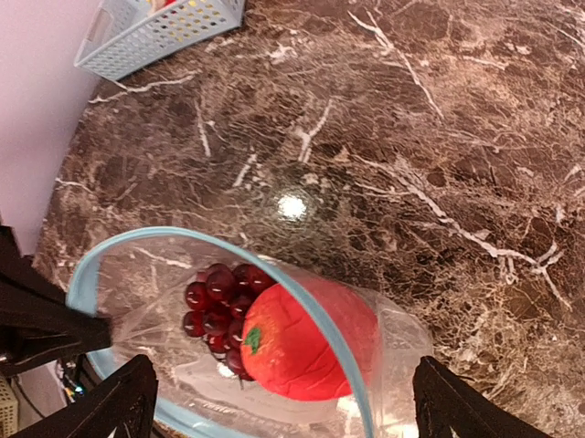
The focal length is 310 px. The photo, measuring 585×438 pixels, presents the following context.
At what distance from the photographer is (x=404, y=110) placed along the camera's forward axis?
0.835 ft

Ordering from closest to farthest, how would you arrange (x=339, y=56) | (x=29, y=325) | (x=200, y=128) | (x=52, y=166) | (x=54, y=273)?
1. (x=29, y=325)
2. (x=339, y=56)
3. (x=200, y=128)
4. (x=54, y=273)
5. (x=52, y=166)

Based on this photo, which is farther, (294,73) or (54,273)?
(54,273)

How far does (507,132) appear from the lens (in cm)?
21.4

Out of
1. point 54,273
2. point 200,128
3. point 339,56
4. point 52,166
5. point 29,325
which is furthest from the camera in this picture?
point 52,166

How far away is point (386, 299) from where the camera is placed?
0.235m

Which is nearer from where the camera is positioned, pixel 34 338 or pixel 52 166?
pixel 34 338

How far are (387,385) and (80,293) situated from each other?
224 millimetres

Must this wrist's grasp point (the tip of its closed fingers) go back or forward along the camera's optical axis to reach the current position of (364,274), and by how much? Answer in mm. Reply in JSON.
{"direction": "forward", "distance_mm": 152}

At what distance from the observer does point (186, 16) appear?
326 millimetres

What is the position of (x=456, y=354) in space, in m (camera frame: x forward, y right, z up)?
(0.203, 0.135, -0.105)

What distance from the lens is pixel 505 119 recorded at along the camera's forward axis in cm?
21.5

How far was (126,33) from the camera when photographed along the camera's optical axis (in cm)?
33.6

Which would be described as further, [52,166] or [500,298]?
[52,166]

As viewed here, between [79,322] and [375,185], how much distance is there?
232 mm

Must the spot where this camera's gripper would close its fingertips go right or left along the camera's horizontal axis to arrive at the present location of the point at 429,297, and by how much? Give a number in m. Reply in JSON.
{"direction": "right", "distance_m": 0.113}

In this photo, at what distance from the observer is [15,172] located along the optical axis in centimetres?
44.3

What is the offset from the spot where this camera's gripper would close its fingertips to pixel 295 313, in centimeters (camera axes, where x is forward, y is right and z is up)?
(3.3, 0.4, 1.3)

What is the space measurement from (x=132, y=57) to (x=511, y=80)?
1.608ft

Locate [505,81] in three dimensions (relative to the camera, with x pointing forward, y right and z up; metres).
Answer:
(0.219, 0.203, 0.127)

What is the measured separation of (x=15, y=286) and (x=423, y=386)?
0.168 meters

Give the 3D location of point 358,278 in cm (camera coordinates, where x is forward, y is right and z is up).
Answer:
(24.7, 6.1, -4.8)

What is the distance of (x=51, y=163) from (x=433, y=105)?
2.160 feet

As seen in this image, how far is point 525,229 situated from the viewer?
0.198 m

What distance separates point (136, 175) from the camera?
1.246ft

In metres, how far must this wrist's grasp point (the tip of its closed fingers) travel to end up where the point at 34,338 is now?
0.127
